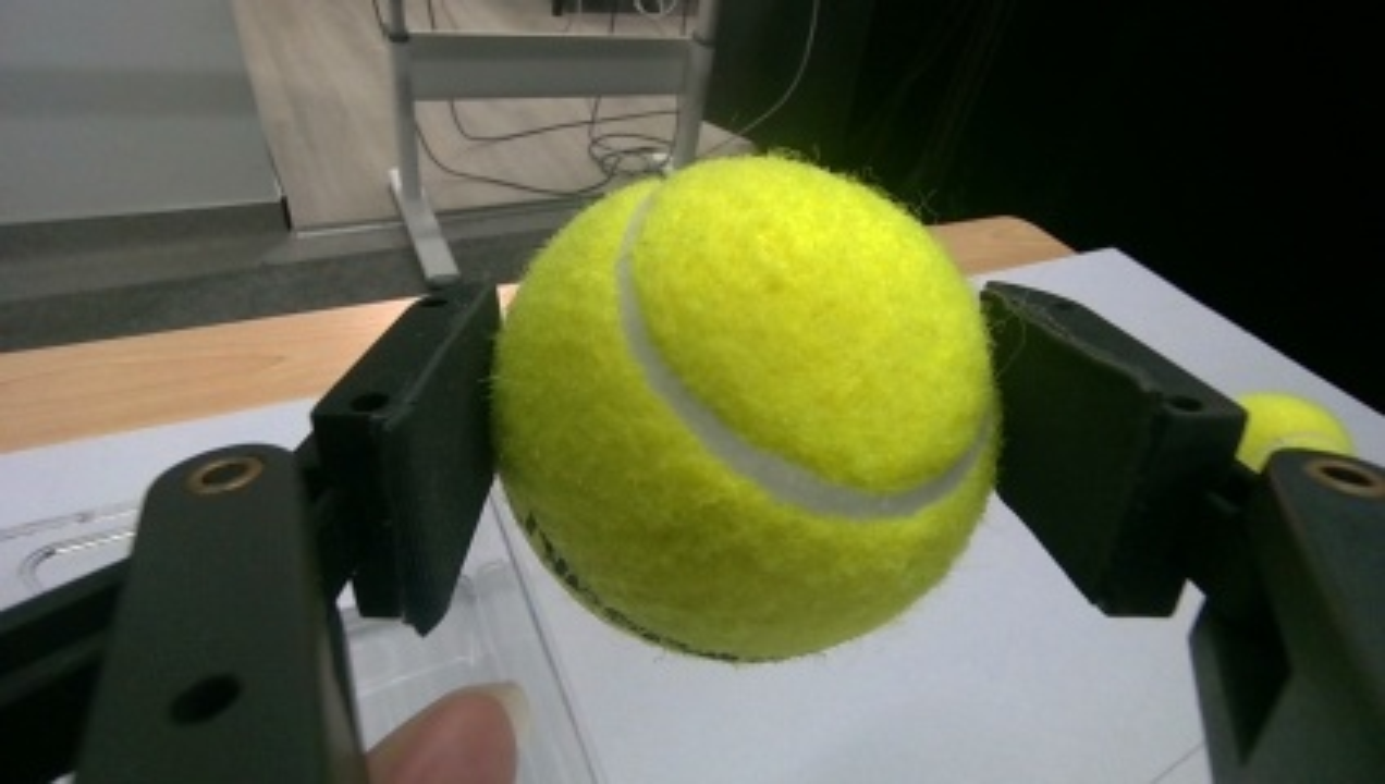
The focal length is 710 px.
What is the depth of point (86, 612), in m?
0.064
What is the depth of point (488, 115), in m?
2.321
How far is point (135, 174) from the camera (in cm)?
142.2
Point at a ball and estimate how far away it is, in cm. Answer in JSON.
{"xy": [743, 400], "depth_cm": 6.4}
